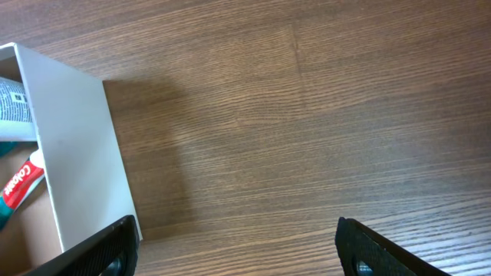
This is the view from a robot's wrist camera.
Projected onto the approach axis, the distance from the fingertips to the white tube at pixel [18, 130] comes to 11.1 cm.
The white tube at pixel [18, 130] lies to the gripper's left.
